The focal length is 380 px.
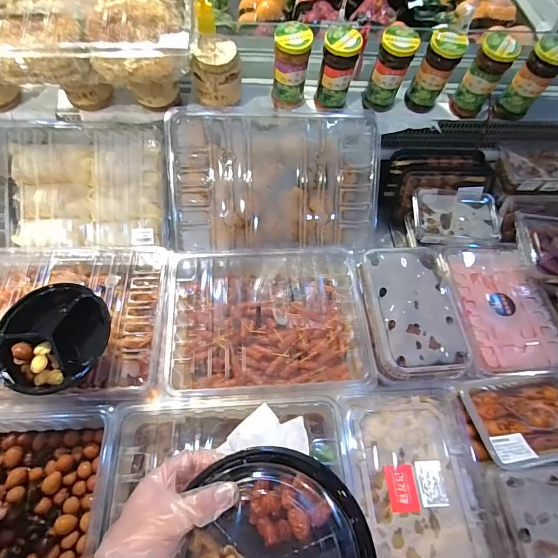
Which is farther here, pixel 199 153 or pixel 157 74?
pixel 199 153

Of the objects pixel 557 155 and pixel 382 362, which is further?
pixel 557 155

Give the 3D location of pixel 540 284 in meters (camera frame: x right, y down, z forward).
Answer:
(0.506, 0.011, 0.725)

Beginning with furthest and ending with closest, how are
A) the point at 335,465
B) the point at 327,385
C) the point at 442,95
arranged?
the point at 442,95 → the point at 327,385 → the point at 335,465

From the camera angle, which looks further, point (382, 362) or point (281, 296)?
point (281, 296)

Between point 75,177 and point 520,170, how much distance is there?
909mm

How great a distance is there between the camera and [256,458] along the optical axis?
0.339 metres

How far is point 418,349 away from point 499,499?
0.232m

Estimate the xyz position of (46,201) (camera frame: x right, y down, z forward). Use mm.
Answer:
(-449, -150, 726)

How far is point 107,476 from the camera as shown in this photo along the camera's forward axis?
0.525m

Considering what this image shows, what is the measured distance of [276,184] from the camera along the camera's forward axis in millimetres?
714

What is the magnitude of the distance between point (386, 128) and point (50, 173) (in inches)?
26.40

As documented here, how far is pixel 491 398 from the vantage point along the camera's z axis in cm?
62.3

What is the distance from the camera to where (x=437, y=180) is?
2.615 feet

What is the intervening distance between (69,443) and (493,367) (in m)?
0.706

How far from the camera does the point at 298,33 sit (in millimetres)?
636

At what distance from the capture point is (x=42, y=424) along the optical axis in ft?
1.910

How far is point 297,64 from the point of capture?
0.659 meters

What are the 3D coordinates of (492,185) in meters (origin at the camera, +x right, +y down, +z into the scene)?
(0.476, -0.209, 0.839)

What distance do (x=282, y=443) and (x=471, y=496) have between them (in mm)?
360

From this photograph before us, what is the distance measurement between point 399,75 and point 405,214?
0.908 ft

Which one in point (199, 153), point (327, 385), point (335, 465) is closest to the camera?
point (335, 465)

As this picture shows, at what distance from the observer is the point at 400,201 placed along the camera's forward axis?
32.61 inches
